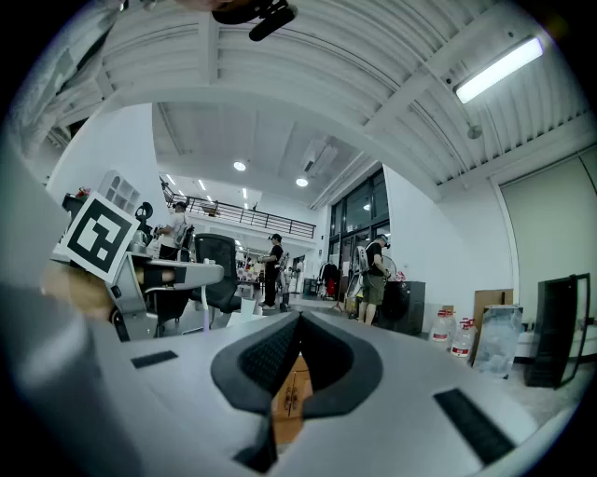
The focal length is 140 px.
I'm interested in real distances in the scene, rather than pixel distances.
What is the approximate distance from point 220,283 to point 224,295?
0.391 feet

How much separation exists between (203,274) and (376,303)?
91.36 inches

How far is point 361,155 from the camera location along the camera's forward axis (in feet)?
13.229

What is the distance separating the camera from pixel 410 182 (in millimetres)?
1821

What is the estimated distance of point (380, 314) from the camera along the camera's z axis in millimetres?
2134

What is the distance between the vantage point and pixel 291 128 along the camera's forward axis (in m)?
4.141

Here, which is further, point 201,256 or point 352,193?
point 352,193

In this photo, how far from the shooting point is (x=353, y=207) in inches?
212.18

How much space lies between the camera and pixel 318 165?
519.6cm

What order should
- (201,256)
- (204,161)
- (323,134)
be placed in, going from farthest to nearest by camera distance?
(204,161), (323,134), (201,256)

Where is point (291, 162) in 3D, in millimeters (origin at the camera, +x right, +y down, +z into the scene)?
(-444, -3516, 5741)

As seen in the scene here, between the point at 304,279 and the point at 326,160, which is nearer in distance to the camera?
the point at 326,160

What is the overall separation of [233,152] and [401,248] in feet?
22.894

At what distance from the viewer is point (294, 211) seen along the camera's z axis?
7.285m

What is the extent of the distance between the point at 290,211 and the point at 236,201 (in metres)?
2.826

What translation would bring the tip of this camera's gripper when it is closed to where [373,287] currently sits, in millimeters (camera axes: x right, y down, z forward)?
(1093, 634, 1837)

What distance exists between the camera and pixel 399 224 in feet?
9.340

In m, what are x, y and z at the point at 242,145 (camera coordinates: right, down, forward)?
(-2.445, -3.964, 4.893)

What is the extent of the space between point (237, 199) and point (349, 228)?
5496 millimetres

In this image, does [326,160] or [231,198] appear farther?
[231,198]

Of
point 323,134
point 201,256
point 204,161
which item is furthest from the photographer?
point 204,161

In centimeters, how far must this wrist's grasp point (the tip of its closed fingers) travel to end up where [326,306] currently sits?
414.5

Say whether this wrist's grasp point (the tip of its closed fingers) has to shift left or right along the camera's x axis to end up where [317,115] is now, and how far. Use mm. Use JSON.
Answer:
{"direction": "right", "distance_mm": 176}

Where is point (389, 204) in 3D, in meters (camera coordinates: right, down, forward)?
(2.246, -0.961, 3.210)

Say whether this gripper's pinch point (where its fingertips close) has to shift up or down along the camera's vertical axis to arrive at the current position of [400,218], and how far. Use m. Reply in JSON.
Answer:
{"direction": "up", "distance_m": 0.597}

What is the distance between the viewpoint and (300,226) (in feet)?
23.848

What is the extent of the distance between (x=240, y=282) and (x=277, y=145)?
569.5cm
